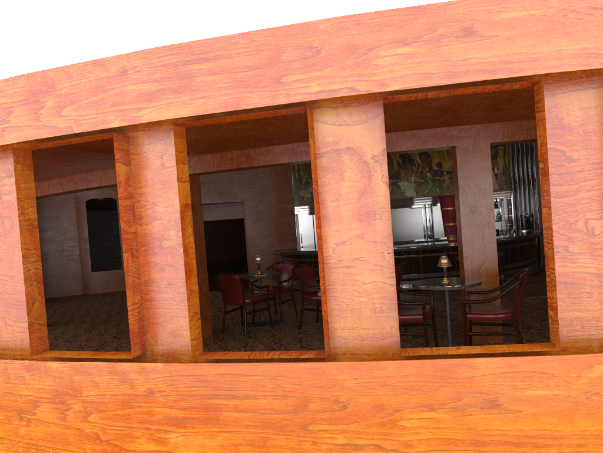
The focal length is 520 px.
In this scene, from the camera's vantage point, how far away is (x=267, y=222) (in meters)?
14.4

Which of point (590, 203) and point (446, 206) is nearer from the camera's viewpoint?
point (590, 203)

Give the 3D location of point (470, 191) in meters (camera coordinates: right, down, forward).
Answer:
(1.73, -0.43, 5.36)

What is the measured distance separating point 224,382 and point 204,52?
194 cm

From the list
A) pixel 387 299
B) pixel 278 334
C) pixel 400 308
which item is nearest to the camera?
pixel 387 299

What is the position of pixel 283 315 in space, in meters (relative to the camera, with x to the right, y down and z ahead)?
(-0.27, 1.23, 7.92)

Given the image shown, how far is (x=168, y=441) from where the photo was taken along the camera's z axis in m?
3.21

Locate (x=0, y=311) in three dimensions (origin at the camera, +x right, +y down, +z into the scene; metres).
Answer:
(-2.26, 0.58, 3.92)

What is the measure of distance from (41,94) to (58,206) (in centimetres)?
1028

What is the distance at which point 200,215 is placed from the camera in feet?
20.8

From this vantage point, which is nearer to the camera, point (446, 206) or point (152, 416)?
point (152, 416)

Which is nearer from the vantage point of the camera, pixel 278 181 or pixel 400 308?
pixel 400 308

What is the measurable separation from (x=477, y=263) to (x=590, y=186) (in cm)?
255

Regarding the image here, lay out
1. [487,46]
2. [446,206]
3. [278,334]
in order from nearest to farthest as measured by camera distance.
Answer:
[487,46]
[278,334]
[446,206]

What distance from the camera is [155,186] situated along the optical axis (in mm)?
3402

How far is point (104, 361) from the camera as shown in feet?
11.8

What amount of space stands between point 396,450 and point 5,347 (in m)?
2.95

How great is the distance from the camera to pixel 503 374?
278 cm

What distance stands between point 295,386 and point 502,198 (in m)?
13.4

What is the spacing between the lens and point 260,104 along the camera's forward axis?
2.97 metres

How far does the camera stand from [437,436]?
2848 millimetres

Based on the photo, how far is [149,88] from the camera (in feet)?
10.3

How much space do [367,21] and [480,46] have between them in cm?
61
